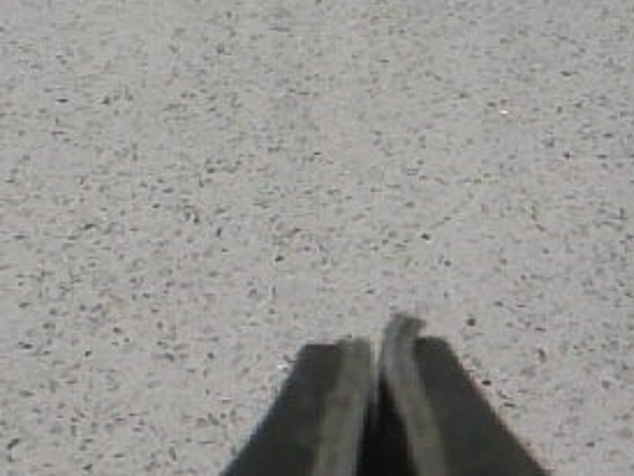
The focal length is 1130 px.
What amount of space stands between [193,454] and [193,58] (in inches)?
6.27

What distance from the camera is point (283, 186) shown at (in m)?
0.332

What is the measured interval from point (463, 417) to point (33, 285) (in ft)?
0.738

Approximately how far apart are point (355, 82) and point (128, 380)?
0.136 m

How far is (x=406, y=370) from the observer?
4.22 inches

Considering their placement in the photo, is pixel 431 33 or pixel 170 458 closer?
pixel 170 458

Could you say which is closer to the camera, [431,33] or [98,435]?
[98,435]

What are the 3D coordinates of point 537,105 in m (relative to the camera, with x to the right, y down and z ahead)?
(0.071, -0.042, 0.358)

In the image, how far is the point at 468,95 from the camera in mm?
363

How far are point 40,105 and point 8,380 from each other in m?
0.111

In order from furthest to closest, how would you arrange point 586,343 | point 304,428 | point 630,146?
point 630,146, point 586,343, point 304,428

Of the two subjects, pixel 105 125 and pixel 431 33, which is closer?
pixel 105 125

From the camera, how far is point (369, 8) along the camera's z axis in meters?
0.403

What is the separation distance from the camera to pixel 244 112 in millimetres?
358

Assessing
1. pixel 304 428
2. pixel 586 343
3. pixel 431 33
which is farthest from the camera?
pixel 431 33

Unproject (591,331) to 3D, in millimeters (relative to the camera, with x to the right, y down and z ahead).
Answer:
(70, 24, 288)

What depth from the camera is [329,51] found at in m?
0.383

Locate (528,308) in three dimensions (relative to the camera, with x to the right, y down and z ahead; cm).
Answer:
(5.5, 1.8, 29.5)

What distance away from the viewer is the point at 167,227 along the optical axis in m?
0.320

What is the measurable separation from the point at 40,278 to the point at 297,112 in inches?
3.87

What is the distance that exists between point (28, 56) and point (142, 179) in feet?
0.259

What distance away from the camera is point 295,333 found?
290 millimetres

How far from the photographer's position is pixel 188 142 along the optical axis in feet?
1.139
